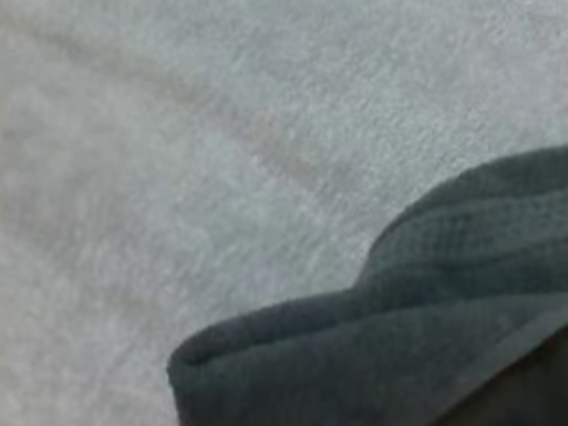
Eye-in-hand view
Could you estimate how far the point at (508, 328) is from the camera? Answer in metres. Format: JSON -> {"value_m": 0.48}
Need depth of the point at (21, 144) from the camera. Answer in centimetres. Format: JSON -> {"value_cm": 59}
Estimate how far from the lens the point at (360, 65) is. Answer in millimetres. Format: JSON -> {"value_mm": 561}
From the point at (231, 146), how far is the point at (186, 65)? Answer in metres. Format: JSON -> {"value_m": 0.05}
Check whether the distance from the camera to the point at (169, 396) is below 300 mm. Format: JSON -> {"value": false}
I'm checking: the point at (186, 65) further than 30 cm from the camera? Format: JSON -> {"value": true}
